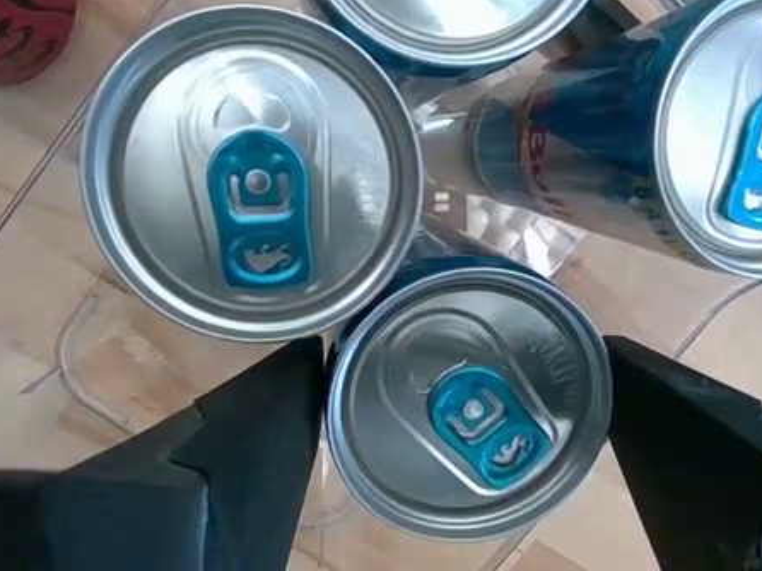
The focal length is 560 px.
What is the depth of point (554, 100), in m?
0.127
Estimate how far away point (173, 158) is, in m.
0.083
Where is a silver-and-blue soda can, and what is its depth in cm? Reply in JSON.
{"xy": [713, 137], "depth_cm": 9.3}
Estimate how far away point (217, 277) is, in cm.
8.9
